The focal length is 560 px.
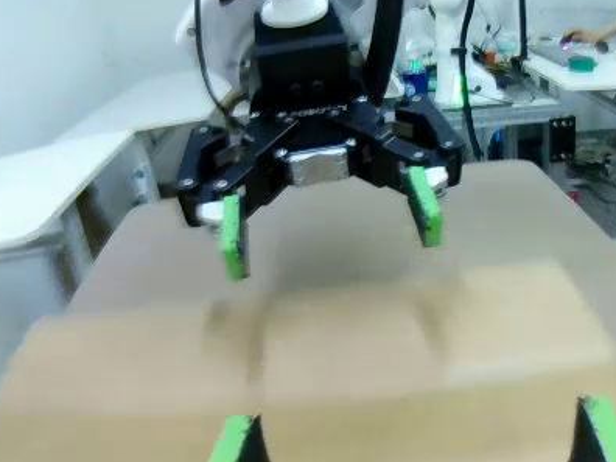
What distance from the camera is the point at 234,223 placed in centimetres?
35.1

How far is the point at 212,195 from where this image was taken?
0.357m

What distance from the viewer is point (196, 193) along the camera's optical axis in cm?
36.0

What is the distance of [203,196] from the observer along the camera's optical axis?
0.360 m

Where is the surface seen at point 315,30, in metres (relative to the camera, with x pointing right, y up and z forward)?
(0.002, 0.120, 0.322)

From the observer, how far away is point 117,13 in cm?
288.6

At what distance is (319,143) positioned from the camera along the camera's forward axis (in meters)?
0.364

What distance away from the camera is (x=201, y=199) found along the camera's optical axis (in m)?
0.359

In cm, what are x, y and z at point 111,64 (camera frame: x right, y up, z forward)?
(-112.9, 94.2, 298.5)

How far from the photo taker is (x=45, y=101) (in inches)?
91.95

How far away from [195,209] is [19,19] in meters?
2.302

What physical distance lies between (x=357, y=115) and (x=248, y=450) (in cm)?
26.4

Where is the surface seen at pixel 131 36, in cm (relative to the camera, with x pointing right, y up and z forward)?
(-100.5, 108.4, 293.7)

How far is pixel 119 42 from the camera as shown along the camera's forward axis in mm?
2948
